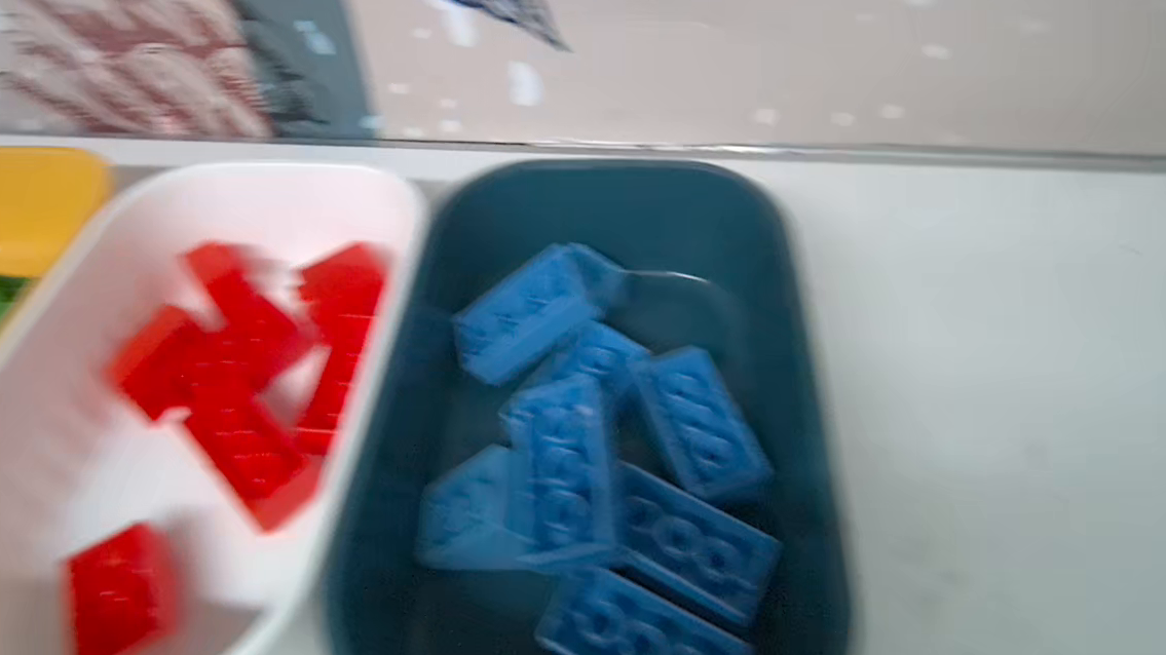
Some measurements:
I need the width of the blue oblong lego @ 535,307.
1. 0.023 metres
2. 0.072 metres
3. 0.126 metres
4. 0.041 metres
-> 4
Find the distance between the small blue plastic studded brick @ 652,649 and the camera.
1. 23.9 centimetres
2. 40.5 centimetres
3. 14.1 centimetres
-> 1
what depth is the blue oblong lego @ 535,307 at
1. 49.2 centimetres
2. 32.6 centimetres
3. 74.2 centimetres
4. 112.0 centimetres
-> 2
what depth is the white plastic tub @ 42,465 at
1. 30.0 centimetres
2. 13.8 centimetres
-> 1
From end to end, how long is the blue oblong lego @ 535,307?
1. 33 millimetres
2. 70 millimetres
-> 2
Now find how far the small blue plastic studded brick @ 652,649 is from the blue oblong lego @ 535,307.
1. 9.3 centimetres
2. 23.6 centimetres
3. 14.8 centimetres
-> 3
